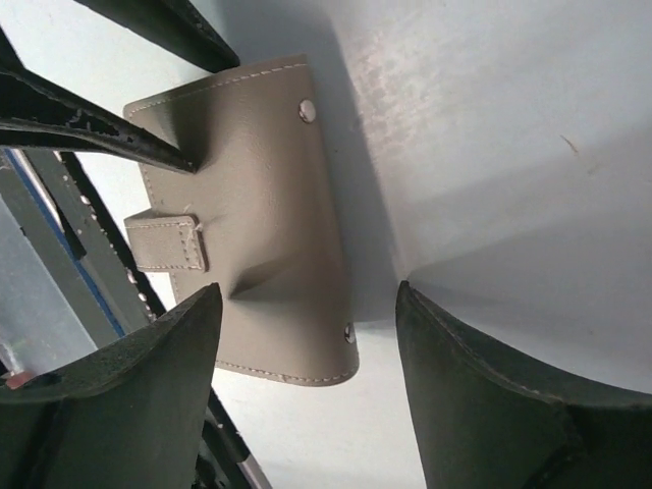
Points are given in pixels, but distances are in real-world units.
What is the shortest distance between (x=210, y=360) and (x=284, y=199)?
52mm

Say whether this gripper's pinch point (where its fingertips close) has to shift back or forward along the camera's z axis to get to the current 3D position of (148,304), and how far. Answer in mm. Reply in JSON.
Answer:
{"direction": "forward", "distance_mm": 120}

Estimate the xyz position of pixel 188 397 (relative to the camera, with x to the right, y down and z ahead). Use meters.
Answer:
(-0.034, 0.038, 0.107)

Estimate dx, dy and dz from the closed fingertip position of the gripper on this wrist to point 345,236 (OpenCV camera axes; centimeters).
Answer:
(1.3, -2.0, 0.6)

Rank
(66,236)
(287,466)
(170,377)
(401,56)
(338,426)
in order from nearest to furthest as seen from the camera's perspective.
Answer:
(170,377), (401,56), (338,426), (287,466), (66,236)

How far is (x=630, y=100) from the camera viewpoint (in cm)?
9.4

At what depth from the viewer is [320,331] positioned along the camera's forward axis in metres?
0.145

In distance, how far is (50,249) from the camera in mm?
310

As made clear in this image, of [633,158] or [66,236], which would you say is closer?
[633,158]

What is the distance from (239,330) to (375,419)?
7.8 cm

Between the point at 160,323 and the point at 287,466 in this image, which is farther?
the point at 287,466

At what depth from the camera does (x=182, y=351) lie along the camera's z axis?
0.102m

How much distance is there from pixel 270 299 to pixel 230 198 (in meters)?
0.036

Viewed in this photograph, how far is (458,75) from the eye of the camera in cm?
11.0

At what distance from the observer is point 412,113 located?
122 mm

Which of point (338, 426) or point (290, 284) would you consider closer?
point (290, 284)

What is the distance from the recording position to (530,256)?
0.121 metres

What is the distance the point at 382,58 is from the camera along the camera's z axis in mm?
119

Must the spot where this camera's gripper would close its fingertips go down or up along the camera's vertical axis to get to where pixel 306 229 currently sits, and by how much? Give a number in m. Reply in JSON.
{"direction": "up", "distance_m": 0.021}

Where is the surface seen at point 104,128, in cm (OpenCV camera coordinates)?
(-5.6, -2.9, 10.9)

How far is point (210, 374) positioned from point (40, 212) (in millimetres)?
234

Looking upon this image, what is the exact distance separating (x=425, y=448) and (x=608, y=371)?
5.7 cm

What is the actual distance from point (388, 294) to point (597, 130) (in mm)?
81

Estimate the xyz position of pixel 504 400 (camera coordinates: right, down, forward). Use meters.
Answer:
(0.027, 0.024, 0.067)

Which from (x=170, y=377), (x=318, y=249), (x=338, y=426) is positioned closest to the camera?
(x=170, y=377)

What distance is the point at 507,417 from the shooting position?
0.218 feet

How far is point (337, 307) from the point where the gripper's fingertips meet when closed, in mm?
12
